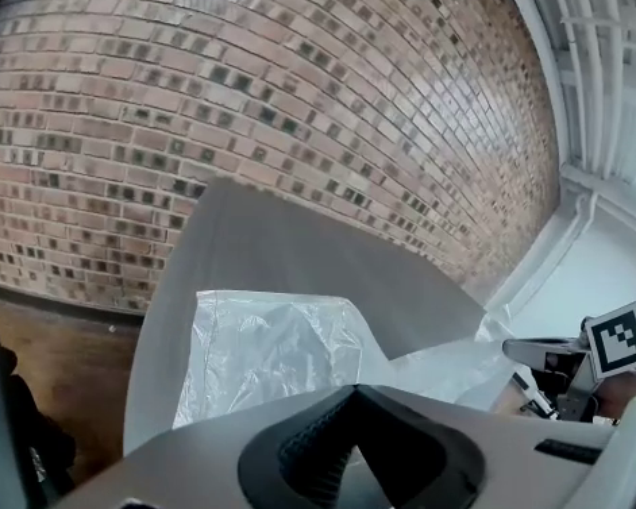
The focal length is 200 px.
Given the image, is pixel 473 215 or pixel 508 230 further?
pixel 508 230

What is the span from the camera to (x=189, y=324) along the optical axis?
6.88 inches

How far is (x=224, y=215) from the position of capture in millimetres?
413

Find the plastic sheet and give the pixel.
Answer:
(265, 342)

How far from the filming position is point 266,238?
40.6cm

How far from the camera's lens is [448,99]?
67.0 centimetres

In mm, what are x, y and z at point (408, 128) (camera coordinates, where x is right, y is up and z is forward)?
(342, 522, 716)

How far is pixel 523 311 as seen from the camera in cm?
172.1

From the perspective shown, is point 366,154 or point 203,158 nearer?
point 203,158

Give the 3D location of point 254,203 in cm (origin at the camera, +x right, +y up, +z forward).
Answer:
(-17.4, 14.0, 56.0)

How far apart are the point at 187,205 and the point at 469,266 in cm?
191.9

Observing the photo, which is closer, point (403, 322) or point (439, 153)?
point (403, 322)

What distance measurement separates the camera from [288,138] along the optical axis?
64.0cm

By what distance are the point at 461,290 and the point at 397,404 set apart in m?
1.018

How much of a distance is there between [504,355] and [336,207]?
74.1 centimetres

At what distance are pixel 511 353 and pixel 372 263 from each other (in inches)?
15.94

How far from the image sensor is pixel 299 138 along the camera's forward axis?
648 mm

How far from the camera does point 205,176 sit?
24.54 inches
